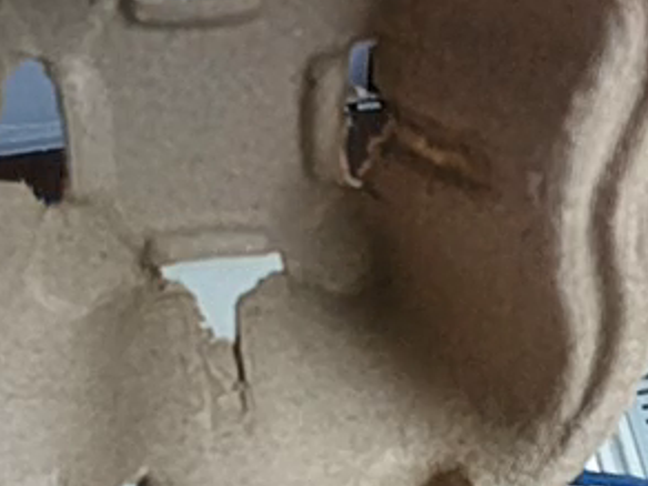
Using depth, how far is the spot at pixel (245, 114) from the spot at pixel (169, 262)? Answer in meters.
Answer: approximately 0.024 m
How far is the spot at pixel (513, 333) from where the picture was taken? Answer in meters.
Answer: approximately 0.091 m
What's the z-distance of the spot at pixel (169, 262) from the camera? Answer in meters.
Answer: approximately 0.105 m
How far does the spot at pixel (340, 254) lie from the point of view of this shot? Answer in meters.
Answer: approximately 0.110 m
